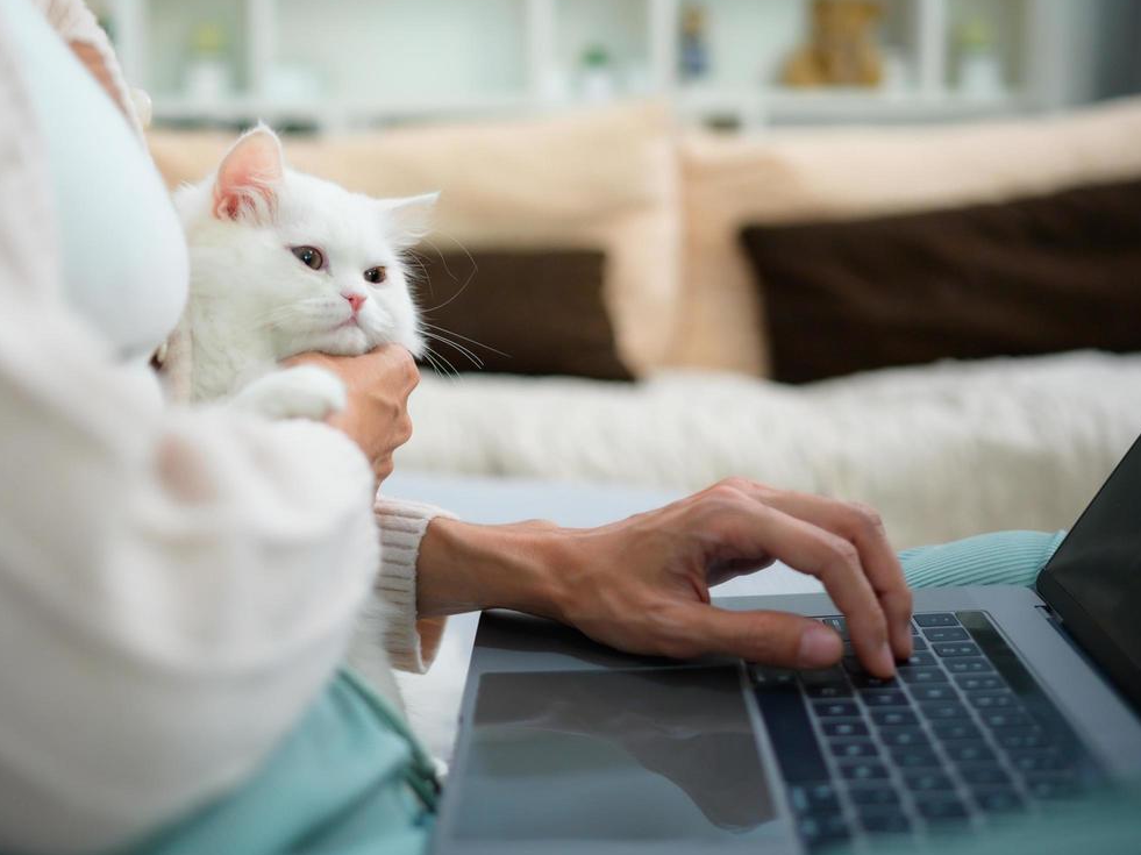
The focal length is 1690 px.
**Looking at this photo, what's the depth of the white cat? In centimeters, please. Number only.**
76

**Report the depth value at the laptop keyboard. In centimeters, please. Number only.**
56

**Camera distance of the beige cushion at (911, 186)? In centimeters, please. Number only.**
140

